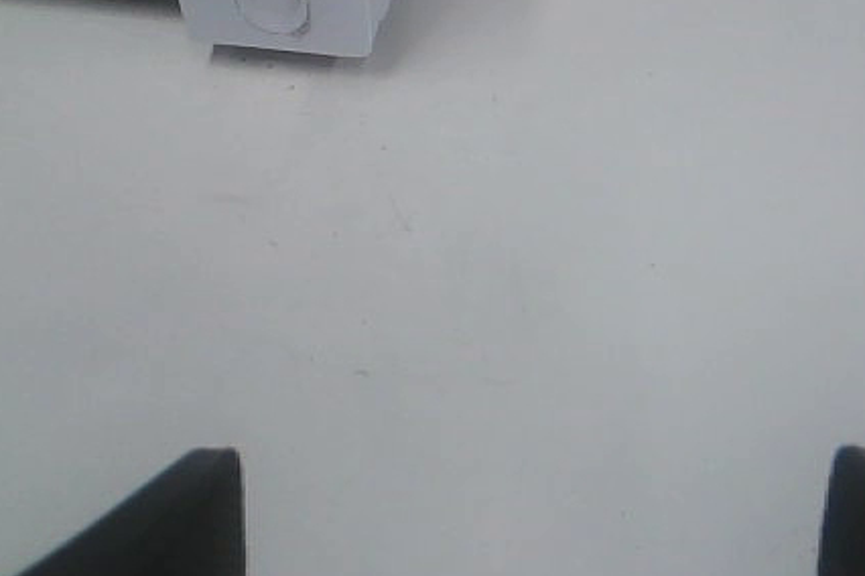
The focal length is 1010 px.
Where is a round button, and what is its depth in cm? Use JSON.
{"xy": [269, 1], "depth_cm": 49.3}
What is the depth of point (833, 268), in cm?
47.1
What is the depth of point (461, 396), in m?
0.413
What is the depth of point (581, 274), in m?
0.458
